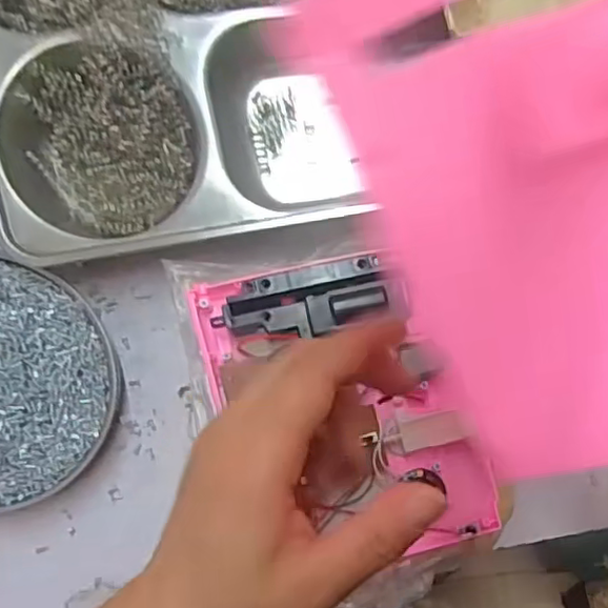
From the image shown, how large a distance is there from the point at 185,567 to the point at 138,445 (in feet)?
0.55

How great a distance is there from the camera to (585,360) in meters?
0.17

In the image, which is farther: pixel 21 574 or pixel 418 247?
pixel 21 574

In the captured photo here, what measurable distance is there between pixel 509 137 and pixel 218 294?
0.758 ft

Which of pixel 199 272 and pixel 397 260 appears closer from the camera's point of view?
pixel 397 260

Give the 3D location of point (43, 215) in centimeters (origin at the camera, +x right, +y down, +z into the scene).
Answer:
(-13.0, -4.0, 37.8)

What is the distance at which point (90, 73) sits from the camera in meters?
0.38

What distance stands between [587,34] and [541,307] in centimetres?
7.0

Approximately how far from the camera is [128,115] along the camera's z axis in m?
0.38

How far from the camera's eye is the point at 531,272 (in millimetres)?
162

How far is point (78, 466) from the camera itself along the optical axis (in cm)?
35.9

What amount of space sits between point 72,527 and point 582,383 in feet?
1.01

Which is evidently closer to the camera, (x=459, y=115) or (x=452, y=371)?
(x=459, y=115)

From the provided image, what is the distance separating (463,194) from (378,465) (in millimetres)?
200

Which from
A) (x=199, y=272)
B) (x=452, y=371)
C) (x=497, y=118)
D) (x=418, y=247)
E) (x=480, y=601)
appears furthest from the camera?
(x=480, y=601)

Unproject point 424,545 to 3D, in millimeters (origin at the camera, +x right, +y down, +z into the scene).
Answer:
(65, 131, 319)

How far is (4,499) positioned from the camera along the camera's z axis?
35.4 cm

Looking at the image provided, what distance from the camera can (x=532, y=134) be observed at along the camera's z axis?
0.14m

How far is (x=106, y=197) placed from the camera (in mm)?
380

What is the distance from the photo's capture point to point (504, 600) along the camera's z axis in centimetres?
41.7

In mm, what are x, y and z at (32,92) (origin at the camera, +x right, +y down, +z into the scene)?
(-131, -99, 381)

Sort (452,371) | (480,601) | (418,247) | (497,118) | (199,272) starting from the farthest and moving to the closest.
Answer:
(480,601)
(199,272)
(452,371)
(418,247)
(497,118)

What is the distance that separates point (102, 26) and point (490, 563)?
15.79 inches
